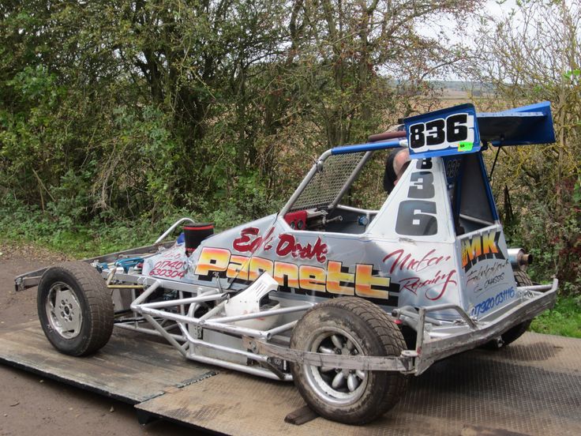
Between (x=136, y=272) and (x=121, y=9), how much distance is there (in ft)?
19.8

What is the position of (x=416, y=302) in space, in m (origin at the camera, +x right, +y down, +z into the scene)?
(0.86, 0.57, 4.23)

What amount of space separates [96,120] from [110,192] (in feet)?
4.75

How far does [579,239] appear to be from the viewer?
6934 millimetres

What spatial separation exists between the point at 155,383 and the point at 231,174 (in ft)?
22.3

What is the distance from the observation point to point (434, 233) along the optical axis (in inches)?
165

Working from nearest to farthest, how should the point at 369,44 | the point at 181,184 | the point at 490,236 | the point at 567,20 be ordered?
the point at 490,236
the point at 567,20
the point at 369,44
the point at 181,184

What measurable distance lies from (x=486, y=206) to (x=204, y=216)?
6610mm

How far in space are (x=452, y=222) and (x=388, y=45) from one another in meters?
5.44

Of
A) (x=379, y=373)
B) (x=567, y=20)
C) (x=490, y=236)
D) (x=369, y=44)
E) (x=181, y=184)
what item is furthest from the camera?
(x=181, y=184)

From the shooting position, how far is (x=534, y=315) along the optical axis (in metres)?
4.66

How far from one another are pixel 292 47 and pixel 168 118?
2537 mm

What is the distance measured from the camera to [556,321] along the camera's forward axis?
21.2 feet

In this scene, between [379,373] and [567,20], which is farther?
[567,20]

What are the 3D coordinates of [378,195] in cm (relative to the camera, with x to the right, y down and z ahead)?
(129, -33, 910)

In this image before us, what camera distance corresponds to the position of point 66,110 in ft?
38.6

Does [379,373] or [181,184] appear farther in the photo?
[181,184]

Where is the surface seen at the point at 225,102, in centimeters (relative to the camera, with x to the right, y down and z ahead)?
(-116, -206, 1102)

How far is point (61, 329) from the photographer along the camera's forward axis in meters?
5.52

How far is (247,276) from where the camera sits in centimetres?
503

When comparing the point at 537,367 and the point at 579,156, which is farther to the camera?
the point at 579,156

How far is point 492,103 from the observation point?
767 cm

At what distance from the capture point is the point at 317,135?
9.93 metres
